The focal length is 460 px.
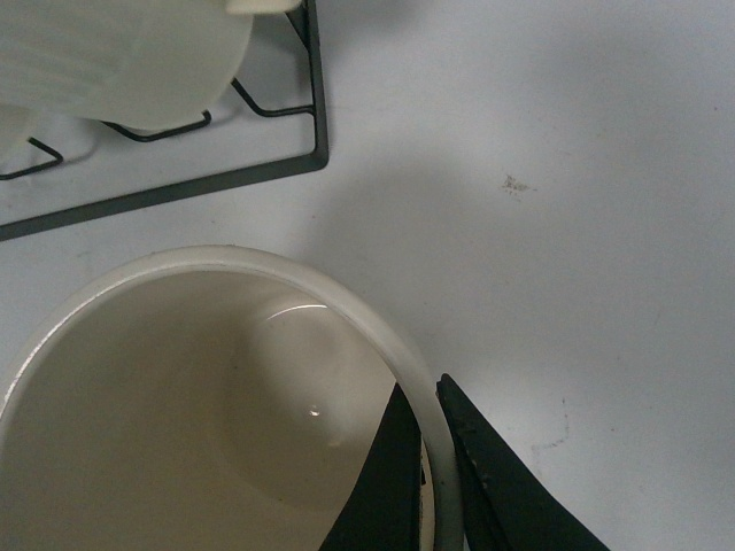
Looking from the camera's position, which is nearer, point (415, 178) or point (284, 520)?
point (284, 520)

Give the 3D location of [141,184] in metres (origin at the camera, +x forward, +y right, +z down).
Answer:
(0.228, -0.114, -0.049)

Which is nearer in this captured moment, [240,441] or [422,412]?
[422,412]

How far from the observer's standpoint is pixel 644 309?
16.4 cm

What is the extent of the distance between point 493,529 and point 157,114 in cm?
14.5

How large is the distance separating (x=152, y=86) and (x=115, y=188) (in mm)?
125

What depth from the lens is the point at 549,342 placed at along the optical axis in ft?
0.56

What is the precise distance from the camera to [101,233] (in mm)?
232

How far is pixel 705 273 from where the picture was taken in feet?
0.53

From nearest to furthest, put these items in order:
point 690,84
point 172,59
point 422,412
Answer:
point 422,412 → point 172,59 → point 690,84

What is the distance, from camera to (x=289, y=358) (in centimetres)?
15.8

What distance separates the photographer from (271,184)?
0.700 feet

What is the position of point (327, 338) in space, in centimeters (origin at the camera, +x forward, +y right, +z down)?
(15.7, -1.4, 1.9)

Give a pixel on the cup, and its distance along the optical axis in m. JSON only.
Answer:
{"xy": [196, 402], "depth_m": 0.147}

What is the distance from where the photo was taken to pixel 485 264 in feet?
0.59

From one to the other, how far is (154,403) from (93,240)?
14.2 cm

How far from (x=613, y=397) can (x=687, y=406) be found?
23mm

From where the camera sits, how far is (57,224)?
23.8 cm
